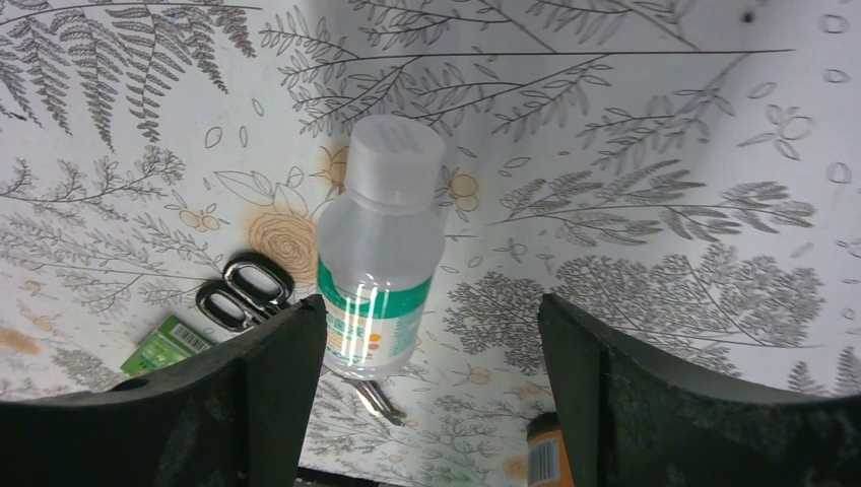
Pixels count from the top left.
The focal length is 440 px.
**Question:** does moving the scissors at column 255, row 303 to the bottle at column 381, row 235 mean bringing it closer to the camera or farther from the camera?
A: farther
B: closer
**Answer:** B

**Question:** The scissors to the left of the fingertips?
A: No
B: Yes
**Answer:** B

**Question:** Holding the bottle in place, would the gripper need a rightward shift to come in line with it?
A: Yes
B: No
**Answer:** B

